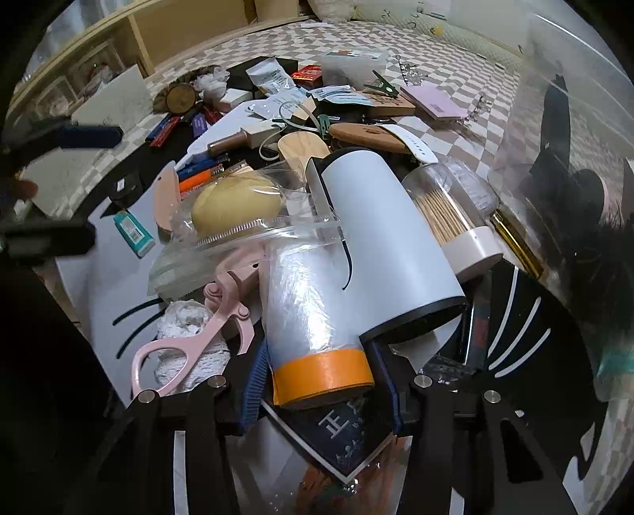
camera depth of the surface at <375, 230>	0.123m
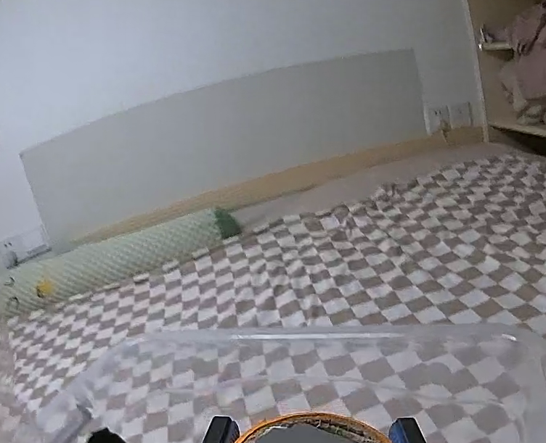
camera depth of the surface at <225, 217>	1.218m
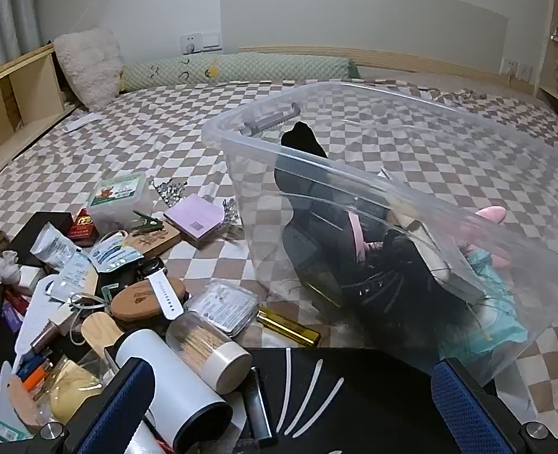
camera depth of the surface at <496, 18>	0.928m
